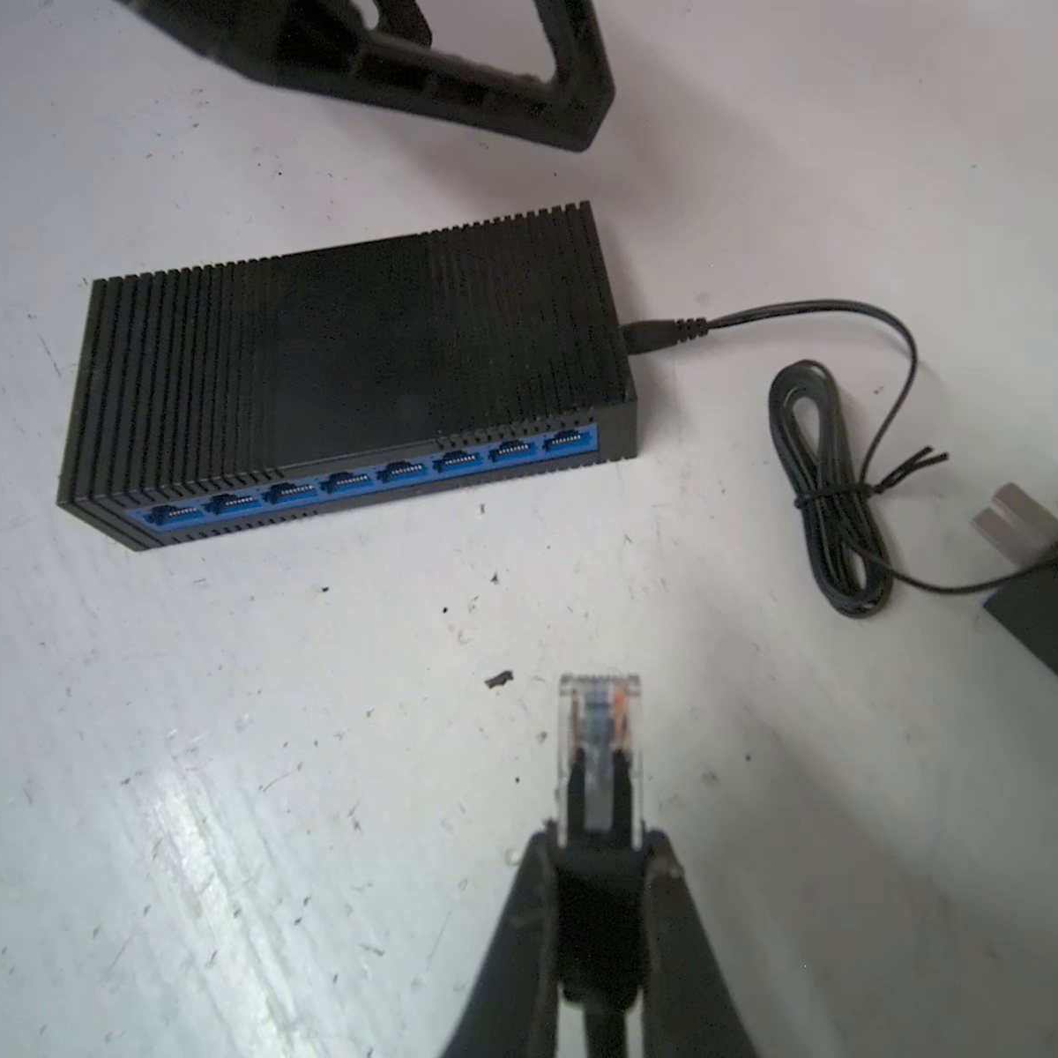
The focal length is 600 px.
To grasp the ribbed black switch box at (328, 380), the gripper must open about 0.068 m.
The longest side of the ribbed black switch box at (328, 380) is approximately 0.138 m.
